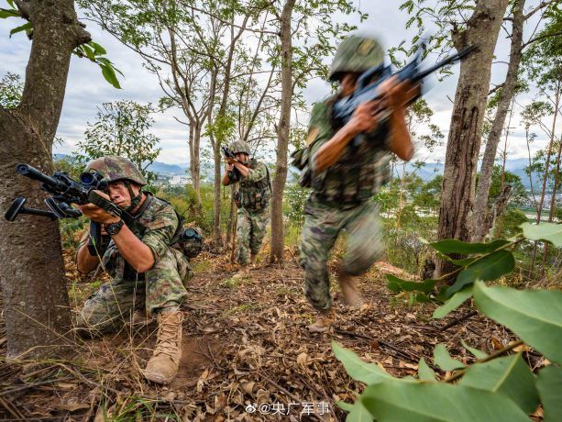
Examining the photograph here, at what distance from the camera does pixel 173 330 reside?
199 cm

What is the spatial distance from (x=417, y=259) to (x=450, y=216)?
289 centimetres

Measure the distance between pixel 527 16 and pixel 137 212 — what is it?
10008 mm

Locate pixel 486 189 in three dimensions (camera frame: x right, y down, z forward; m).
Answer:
(5.08, -0.53, 6.80)

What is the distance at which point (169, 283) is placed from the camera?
85.9 inches

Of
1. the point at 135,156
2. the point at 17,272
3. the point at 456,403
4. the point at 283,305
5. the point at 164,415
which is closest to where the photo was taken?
the point at 456,403

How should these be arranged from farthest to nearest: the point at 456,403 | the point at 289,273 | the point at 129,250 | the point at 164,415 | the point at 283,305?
the point at 289,273 > the point at 283,305 > the point at 129,250 > the point at 164,415 > the point at 456,403

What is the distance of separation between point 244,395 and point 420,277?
284 cm

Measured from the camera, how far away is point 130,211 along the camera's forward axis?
7.63 feet

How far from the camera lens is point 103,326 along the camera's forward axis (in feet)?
7.48

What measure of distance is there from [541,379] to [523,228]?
27cm

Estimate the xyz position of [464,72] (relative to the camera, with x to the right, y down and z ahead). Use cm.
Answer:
(163, -123, 245)

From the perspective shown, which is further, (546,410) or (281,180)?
(281,180)

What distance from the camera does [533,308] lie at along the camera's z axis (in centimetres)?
32

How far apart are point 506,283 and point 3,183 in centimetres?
498

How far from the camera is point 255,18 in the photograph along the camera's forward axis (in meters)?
7.45

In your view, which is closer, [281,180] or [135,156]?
[281,180]

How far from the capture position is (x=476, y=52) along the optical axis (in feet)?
7.81

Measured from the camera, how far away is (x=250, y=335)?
2204mm

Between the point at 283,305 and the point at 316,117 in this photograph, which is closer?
the point at 316,117

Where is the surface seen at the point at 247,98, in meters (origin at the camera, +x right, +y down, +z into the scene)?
(-1.42, -4.74, 11.90)

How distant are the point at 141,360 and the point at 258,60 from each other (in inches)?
438

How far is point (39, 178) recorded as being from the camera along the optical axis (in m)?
1.38
